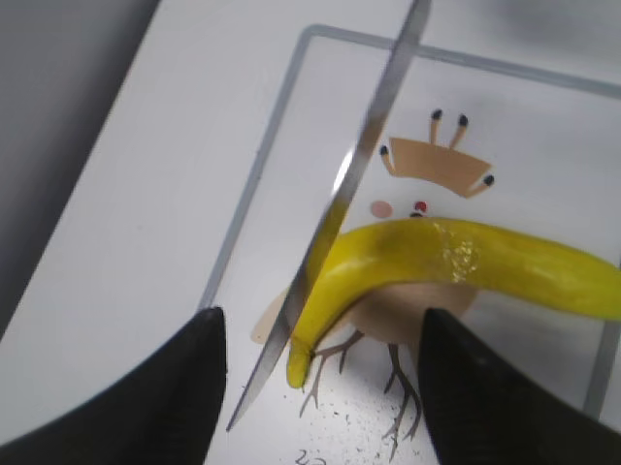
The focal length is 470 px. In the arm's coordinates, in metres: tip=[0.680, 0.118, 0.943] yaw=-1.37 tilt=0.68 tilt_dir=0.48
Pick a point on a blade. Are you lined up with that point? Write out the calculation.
Blade: at (359, 174)
Where the gripper would land if it went straight down: (378, 356)
Error right in the picture ≈ -0.008 m
Error up in the picture ≈ 0.107 m
Picture right, in the arm's axes = (cos(yaw), sin(yaw)) = (cos(-1.37), sin(-1.37)) = (0.199, -0.980)
Picture up, in the arm's axes = (-sin(yaw), cos(yaw)) = (0.980, 0.199)
Move = error right × picture right + error up × picture up = -0.008 × (0.199, -0.980) + 0.107 × (0.980, 0.199) = (0.103, 0.029) m
New position = tip + move = (0.680, 0.118) + (0.103, 0.029) = (0.783, 0.147) m
Distance to move = √(0.103² + 0.029²) = 0.107 m
Lined up (within 0.02 m)? 0.107 ≥ 0.02, so no
